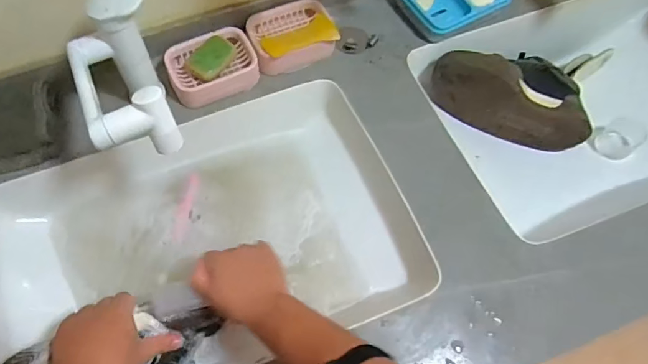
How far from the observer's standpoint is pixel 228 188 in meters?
0.650

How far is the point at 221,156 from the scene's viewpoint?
0.662 meters

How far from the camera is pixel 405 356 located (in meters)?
0.505

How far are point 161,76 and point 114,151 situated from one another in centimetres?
13.2

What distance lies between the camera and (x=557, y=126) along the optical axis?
0.760m

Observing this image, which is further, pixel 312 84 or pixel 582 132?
pixel 582 132

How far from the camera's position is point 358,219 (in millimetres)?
648

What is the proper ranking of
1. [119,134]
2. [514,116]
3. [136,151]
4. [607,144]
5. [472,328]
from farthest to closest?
[607,144]
[514,116]
[136,151]
[472,328]
[119,134]

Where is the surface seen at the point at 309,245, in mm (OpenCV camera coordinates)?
(-24, 93, 633)

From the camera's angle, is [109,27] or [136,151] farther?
[136,151]

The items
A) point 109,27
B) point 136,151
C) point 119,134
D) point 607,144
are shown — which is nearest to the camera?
point 119,134

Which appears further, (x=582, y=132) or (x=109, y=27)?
(x=582, y=132)

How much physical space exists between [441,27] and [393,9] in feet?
0.269

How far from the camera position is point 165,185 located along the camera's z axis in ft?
2.085

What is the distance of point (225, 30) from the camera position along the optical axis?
2.098 ft

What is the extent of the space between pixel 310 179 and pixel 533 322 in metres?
0.347

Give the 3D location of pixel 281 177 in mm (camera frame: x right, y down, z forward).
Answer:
(-67, -7, 668)

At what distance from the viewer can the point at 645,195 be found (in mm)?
665

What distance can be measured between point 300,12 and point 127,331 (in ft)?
1.702

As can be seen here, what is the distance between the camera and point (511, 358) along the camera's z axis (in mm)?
528

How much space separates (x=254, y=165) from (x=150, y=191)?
16.1 centimetres

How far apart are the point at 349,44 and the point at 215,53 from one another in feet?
0.711

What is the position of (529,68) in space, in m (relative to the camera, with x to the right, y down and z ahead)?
(0.335, -0.186, 0.773)
